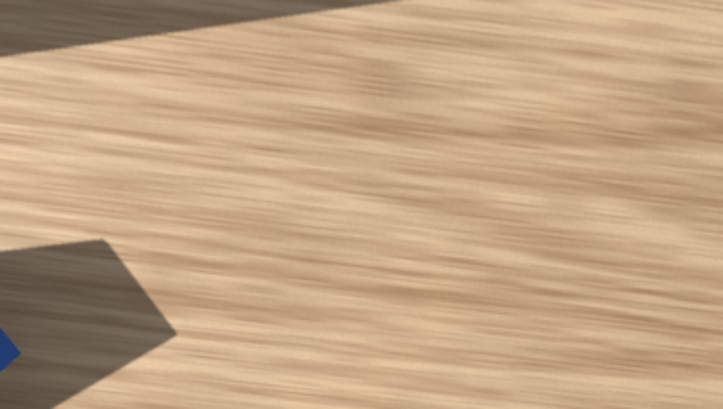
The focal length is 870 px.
1. What is the depth value of the point at (705, 230)?
Somewhere near 23.0 cm.
2. How far apart, point to point, are the point at (184, 358) and the point at (583, 245)?
It's about 11.9 cm.
3. distance the point at (394, 337) and the point at (705, 230)
Best guess: 9.3 cm.
4. does the point at (38, 86) sit further than 10 cm away from the lens
Yes or no?
yes
5. Camera-to-point at (394, 337) range?
The point at (394, 337) sits about 25.1 cm away.
